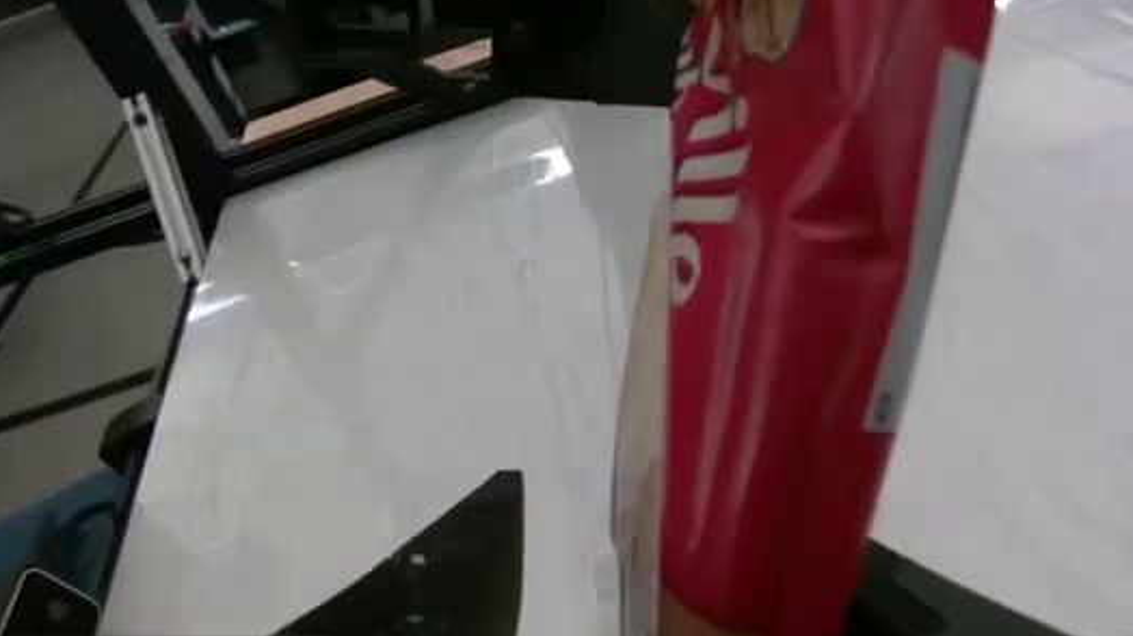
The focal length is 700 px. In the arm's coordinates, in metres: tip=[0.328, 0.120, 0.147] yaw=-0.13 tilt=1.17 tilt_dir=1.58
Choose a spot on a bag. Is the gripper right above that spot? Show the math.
Bag: pixel (803, 308)
Going straight down, the gripper lands: below the image
Offset right in the image ≈ 0.027 m
Offset up in the image ≈ -0.022 m (measured in the arm's xy plane; from this camera angle, the point appears above the landing spot)
Image right, in the arm's axes = (cos(yaw), sin(yaw)) = (cos(-0.13), sin(-0.13)) = (0.992, -0.130)
Image up, in the arm's axes = (-sin(yaw), cos(yaw)) = (0.130, 0.992)
Move = offset right × image right + offset up × image up = 0.027 × (0.992, -0.130) + (-0.022) × (0.130, 0.992) = (0.024, -0.025) m
New position = tip + move = (0.328, 0.120) + (0.024, -0.025) = (0.352, 0.095) m
Length of the move = √(0.024² + (-0.025)²) = 0.035 m
Lined up (within 0.02 m)? 0.035 ≥ 0.02, so no
